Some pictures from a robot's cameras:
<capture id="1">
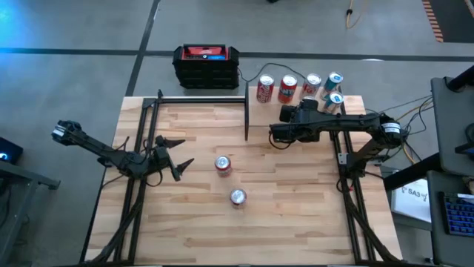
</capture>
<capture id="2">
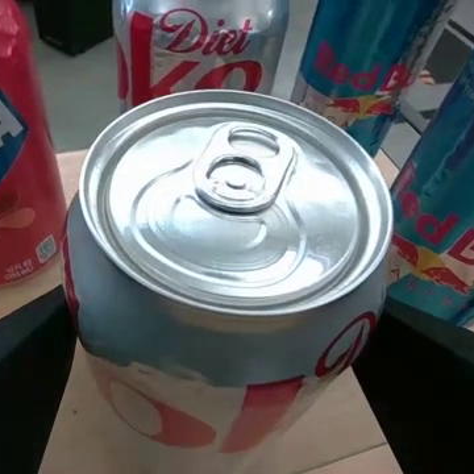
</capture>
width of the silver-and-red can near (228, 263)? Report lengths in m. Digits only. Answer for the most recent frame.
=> 0.063
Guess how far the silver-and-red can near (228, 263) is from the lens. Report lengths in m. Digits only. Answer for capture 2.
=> 0.074
